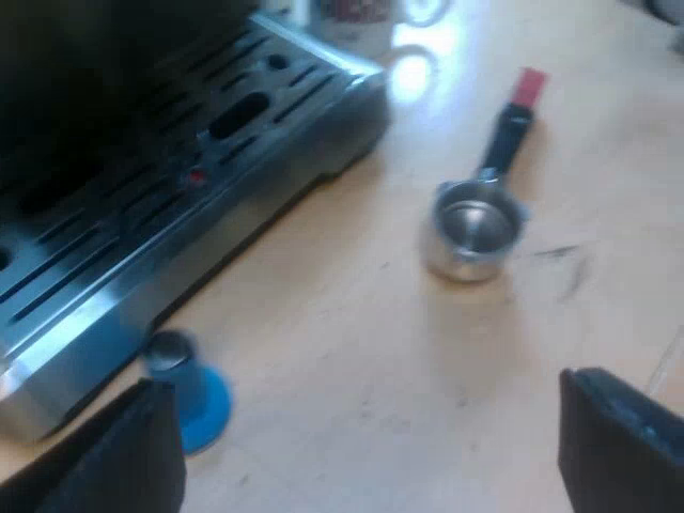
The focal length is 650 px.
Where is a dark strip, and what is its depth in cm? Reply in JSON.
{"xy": [100, 251], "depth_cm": 35.7}
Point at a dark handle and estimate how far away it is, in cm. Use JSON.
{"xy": [514, 123], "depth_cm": 48.0}
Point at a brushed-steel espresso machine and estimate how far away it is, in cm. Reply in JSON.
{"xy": [167, 123], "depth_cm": 41.7}
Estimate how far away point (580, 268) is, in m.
0.438
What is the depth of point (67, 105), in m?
0.414
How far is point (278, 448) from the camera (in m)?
0.356
